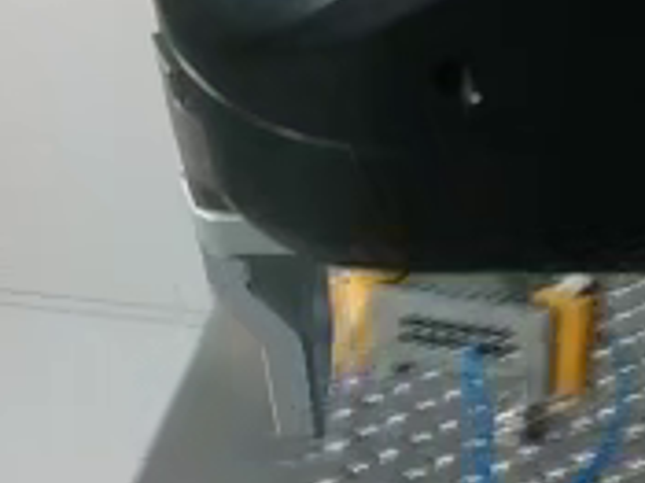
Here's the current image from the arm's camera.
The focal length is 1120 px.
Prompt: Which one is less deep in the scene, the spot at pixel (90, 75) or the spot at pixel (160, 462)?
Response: Closer: the spot at pixel (160, 462)

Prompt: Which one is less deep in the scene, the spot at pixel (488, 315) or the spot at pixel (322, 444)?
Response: Closer: the spot at pixel (488, 315)

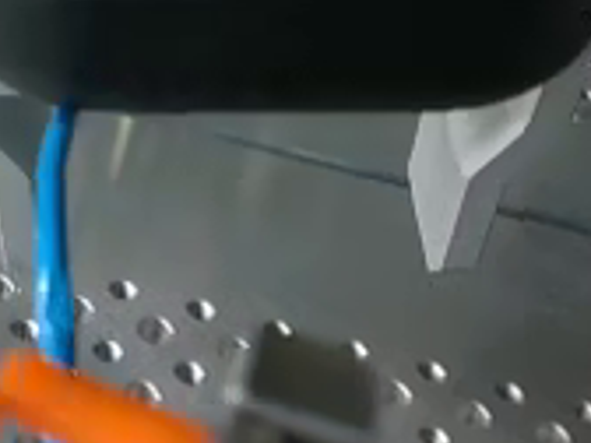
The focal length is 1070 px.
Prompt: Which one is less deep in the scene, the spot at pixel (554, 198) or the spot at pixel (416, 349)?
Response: Closer: the spot at pixel (416, 349)

